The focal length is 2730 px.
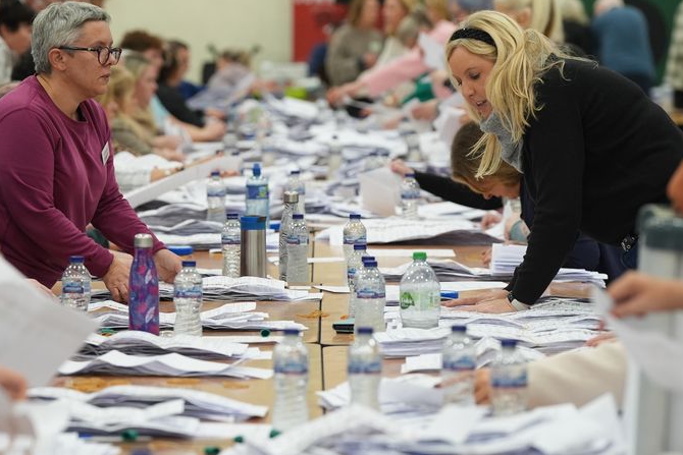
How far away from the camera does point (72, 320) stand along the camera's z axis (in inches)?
179

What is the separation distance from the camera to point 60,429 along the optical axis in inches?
180

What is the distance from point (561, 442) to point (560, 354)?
3.29 ft

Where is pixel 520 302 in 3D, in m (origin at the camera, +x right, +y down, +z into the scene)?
(0.44, 0.19, 6.78)

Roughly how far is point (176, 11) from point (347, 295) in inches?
811

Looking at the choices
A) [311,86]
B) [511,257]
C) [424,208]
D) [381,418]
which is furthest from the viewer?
[311,86]

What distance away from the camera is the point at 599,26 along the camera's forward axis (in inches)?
860

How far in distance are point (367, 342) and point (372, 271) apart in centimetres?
146

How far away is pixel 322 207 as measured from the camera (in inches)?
430

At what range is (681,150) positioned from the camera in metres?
6.82

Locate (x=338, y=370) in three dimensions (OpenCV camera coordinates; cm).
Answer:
(-1, 30, 577)

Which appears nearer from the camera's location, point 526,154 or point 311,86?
point 526,154

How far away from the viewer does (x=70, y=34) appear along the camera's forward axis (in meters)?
7.51

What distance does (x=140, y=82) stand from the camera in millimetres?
14255

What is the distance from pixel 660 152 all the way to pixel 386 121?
31.3 feet

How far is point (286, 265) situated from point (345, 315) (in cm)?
94

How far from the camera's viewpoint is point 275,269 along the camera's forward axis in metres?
8.34

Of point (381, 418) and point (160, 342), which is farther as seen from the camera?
point (160, 342)

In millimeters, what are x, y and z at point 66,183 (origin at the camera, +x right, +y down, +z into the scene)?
(-766, -122, 7590)

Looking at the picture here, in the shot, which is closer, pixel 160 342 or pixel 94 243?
pixel 160 342

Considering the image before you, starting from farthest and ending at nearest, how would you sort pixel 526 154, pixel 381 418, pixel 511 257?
1. pixel 511 257
2. pixel 526 154
3. pixel 381 418

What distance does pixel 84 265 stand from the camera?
24.6 ft

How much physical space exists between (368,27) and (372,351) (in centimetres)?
1783
